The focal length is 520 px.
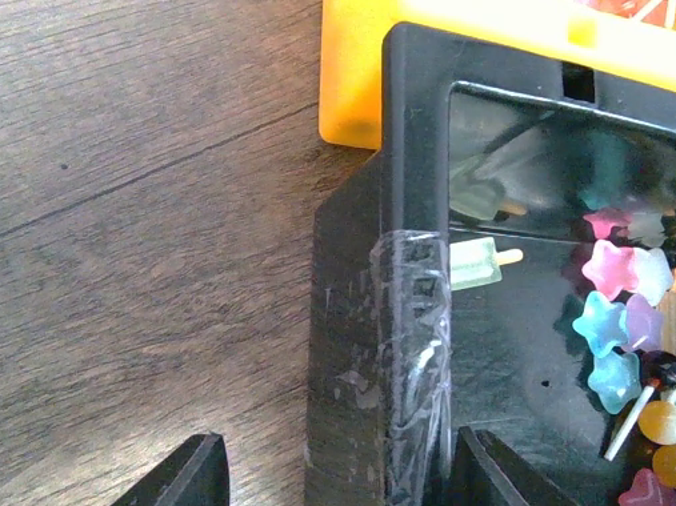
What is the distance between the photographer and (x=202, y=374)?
0.138 m

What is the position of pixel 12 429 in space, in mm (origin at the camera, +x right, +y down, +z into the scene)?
(-78, 42, 122)

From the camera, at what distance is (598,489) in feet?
0.543

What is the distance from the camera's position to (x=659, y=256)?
0.592 ft

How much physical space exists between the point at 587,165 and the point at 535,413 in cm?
8.6

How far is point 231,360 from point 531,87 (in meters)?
0.099

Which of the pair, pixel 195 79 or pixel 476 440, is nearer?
pixel 476 440

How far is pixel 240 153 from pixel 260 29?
0.133 ft

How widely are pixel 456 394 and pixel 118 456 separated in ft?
0.312

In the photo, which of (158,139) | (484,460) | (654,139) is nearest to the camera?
(484,460)

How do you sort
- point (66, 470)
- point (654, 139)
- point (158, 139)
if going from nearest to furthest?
1. point (654, 139)
2. point (66, 470)
3. point (158, 139)

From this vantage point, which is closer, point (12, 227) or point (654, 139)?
point (654, 139)

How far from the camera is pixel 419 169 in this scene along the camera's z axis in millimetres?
79

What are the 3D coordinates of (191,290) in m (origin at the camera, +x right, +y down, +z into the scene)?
(-0.040, 0.010, 0.141)

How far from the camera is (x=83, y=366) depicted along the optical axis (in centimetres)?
12.9

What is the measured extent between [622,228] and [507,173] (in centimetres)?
6.6

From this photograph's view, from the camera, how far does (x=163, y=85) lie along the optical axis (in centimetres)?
14.8

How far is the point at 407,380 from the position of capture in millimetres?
75

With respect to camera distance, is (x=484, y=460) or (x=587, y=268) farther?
(x=587, y=268)

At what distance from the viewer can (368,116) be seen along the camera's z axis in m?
0.135

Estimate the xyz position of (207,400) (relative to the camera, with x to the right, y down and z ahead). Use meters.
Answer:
(-0.035, 0.039, 0.137)

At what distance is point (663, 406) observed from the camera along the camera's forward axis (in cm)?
16.7

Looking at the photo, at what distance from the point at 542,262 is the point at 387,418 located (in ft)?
0.402
